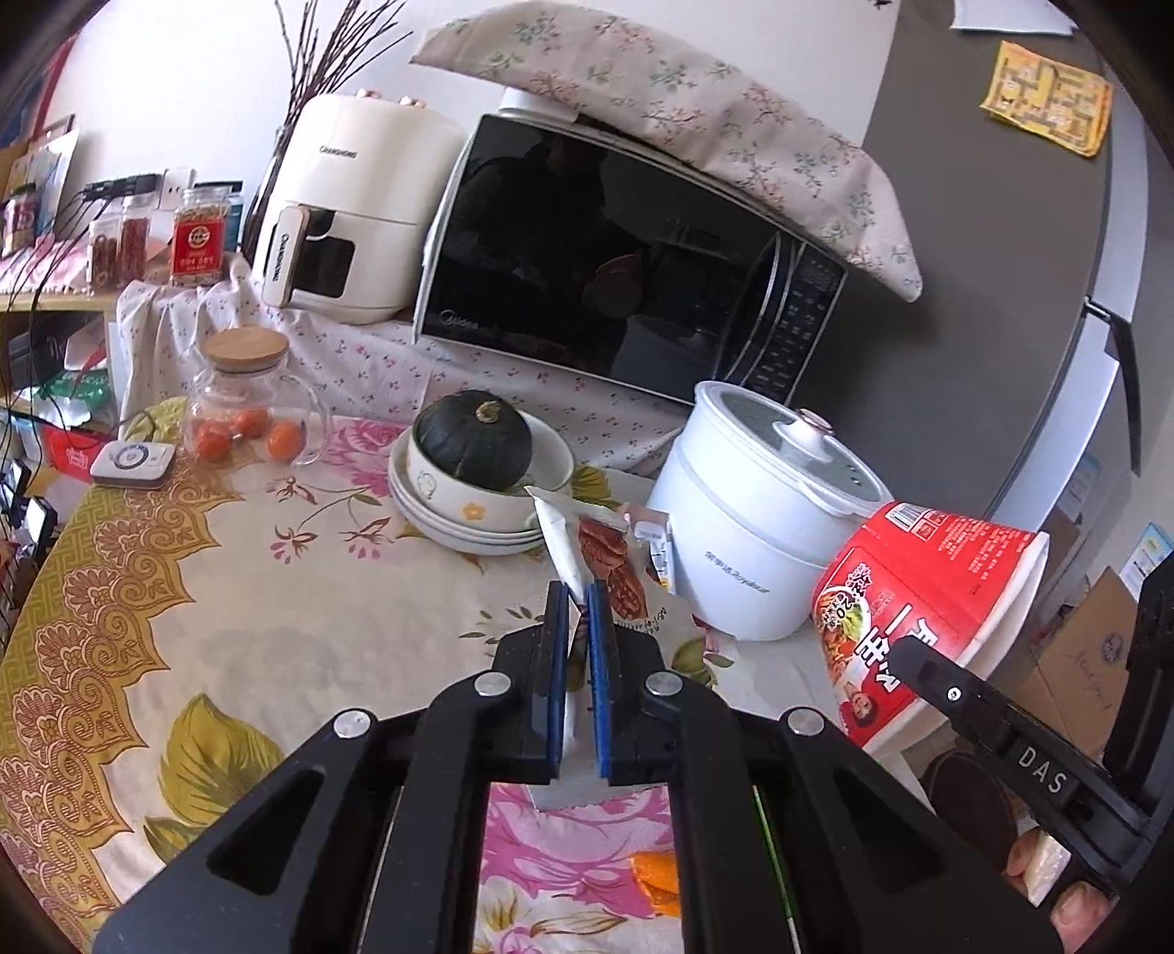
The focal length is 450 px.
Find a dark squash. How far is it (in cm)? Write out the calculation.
Position in the image: (467, 432)
Opposite edges: (424, 409), (528, 466)
Size in the image = √((528 − 424)² + (466 − 409)²) = 119 px
True size ≈ 10.4 cm
Distance = focal length × true size / size in the image = 450 × 10.4 / 119 = 39.3 cm
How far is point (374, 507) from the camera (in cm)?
39.6
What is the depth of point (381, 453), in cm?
46.6
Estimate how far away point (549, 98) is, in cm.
29.1
